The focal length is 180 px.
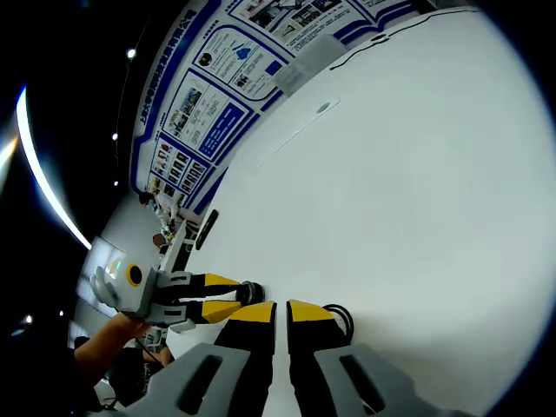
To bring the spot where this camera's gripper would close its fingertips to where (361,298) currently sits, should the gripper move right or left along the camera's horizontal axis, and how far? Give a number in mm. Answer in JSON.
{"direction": "right", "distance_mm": 55}

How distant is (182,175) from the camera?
2824mm

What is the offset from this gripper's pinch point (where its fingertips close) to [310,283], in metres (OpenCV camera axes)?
(0.023, 0.002, 0.038)

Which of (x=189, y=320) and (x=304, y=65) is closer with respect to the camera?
(x=189, y=320)

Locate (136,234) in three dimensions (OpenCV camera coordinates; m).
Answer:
(-3.211, 0.436, 3.146)

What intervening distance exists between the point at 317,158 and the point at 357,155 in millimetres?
84

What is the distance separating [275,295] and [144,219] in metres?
4.441

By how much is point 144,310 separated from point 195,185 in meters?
3.209

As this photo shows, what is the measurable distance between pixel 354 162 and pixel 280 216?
13.1 cm

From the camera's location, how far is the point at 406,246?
0.109m

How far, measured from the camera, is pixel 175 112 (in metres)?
1.930

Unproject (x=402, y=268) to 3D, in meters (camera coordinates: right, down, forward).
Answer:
(0.084, 0.036, 0.104)

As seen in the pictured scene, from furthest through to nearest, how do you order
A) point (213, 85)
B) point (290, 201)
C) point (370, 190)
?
point (213, 85)
point (290, 201)
point (370, 190)

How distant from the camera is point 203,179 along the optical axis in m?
2.864

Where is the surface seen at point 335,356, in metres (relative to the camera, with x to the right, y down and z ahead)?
(0.019, 0.049, 0.048)

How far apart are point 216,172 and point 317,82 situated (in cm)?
243.3

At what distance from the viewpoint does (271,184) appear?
37.0 cm

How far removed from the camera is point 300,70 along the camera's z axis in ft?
2.421

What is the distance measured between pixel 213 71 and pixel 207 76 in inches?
3.78

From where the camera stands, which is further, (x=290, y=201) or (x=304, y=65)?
(x=304, y=65)

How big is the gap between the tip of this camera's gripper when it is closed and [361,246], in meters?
0.074

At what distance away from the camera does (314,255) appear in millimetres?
179

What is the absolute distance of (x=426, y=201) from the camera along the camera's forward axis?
10.9 cm

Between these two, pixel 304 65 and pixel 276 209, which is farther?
pixel 304 65

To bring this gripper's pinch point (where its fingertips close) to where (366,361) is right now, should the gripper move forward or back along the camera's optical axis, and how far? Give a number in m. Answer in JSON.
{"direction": "back", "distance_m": 0.081}

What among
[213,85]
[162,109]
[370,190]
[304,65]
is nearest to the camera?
[370,190]

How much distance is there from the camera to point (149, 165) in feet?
8.805
